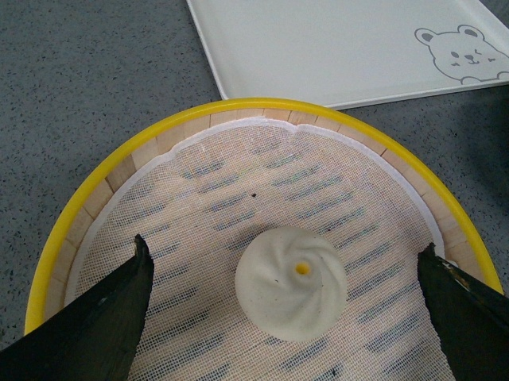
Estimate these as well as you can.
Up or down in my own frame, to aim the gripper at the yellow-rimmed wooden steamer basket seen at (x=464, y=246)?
down
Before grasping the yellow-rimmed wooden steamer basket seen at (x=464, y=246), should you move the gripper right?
yes
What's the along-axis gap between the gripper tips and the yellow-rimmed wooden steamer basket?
about 6.0 centimeters
